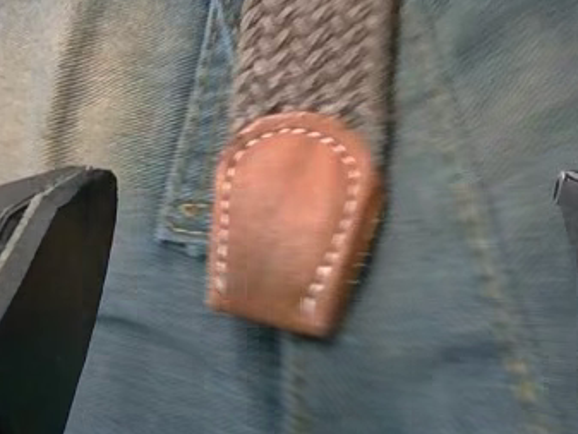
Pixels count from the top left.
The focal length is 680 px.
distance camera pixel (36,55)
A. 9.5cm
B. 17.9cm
B

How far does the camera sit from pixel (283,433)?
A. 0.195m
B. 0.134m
B

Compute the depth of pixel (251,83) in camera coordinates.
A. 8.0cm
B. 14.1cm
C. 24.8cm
B

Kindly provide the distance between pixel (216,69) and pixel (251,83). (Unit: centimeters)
1.6cm

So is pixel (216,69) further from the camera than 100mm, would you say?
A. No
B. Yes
B

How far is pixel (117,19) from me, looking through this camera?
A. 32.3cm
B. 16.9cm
B

